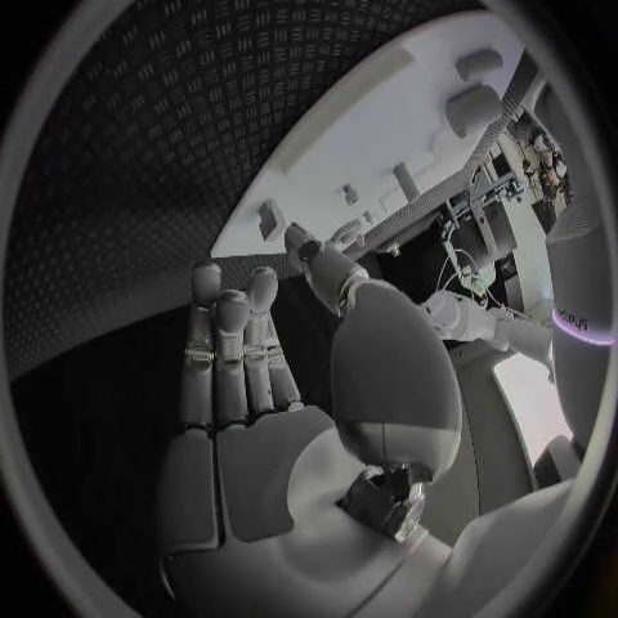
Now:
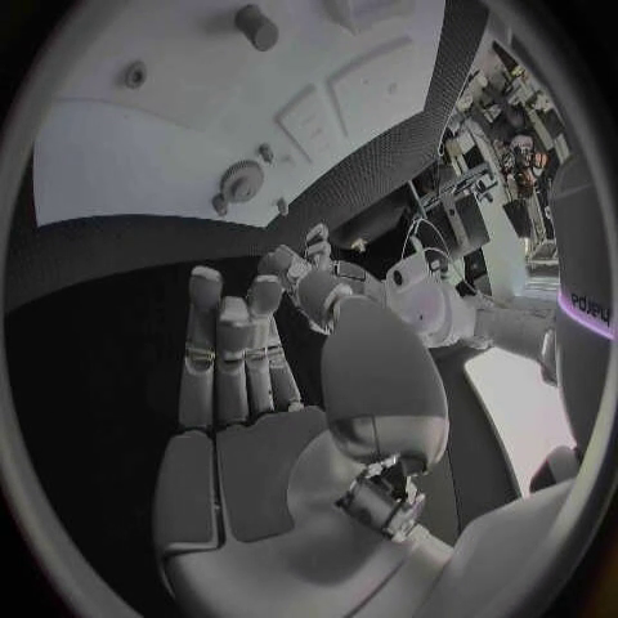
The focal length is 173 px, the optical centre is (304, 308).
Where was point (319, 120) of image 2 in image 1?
[401, 196]
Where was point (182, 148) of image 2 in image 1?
[328, 219]
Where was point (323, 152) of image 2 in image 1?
[395, 207]
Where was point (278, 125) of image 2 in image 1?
[378, 201]
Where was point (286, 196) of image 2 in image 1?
[362, 232]
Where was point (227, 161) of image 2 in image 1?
[344, 222]
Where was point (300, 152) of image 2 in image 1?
[382, 210]
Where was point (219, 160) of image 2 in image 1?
[341, 222]
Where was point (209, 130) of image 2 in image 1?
[346, 209]
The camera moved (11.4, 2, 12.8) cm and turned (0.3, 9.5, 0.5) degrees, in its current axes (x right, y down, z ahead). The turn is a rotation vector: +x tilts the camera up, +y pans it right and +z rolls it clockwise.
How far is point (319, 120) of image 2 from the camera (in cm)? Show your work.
In image 1: (401, 196)
Lens distortion: too large to triangulate
Depth ≈ 16.7 cm
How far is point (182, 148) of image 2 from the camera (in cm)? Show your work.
In image 1: (328, 219)
Lens distortion: too large to triangulate
Depth ≈ 11.6 cm
